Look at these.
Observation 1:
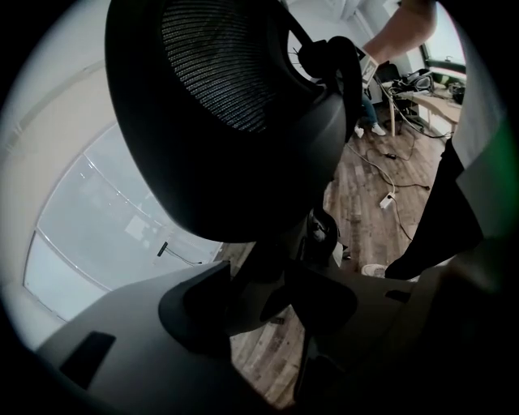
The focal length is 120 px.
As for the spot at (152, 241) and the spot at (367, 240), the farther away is the spot at (152, 241).
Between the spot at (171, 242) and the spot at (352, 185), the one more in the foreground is the spot at (352, 185).
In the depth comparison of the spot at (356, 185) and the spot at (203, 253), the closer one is the spot at (356, 185).
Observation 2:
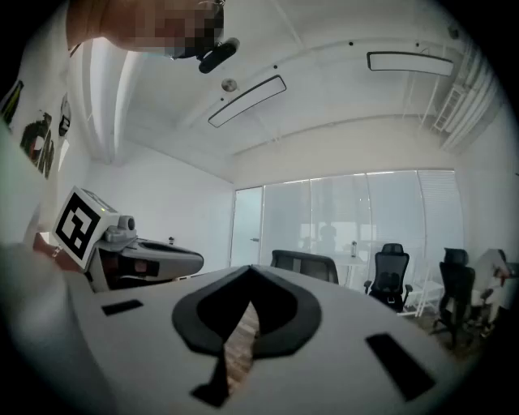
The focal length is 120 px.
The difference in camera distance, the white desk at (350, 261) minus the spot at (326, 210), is -0.53 meters.
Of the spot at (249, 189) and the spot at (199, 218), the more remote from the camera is the spot at (249, 189).
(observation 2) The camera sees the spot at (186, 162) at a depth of 2.54 meters.
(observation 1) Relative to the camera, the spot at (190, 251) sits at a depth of 1.56 meters.
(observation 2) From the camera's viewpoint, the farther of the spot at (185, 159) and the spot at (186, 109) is the spot at (185, 159).
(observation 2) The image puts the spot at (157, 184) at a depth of 2.01 meters.
